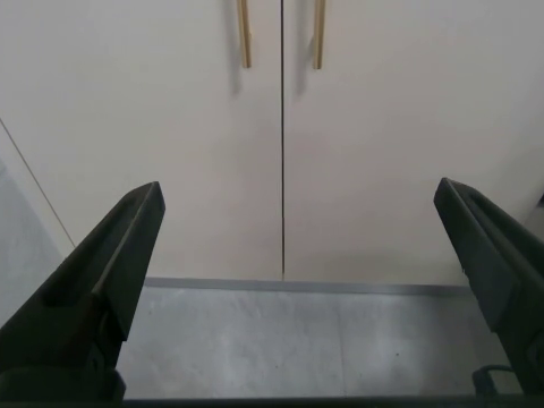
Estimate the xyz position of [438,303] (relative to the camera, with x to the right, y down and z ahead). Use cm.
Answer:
(39.5, 23.6, 87.9)

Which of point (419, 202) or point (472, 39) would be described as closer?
point (472, 39)

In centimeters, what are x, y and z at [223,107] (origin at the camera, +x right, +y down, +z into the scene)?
(-6.6, -13.2, 51.3)

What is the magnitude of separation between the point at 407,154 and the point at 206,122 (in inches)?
11.76

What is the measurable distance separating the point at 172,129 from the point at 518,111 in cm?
47.9

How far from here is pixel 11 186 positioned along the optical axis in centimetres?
60.5

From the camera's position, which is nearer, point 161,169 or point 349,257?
point 161,169

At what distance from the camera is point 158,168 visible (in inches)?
23.13

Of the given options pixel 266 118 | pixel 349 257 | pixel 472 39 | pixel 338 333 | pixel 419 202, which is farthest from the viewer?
pixel 338 333

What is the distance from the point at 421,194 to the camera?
609mm

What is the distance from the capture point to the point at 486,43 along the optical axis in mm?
443

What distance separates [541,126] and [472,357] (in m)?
0.507

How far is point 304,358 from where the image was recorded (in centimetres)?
78.4

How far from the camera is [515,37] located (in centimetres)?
43.6

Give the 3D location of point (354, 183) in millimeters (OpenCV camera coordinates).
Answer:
(132, -34, 600)

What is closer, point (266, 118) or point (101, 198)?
point (266, 118)

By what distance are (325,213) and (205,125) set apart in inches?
10.07

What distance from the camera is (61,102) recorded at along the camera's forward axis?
51.2 centimetres

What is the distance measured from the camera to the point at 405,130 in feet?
1.737

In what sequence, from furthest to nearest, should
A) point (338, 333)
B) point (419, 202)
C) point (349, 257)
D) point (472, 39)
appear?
point (338, 333)
point (349, 257)
point (419, 202)
point (472, 39)

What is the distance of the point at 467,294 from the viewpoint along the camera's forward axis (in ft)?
2.902

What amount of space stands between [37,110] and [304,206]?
422 millimetres

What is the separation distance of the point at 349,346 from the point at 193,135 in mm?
561
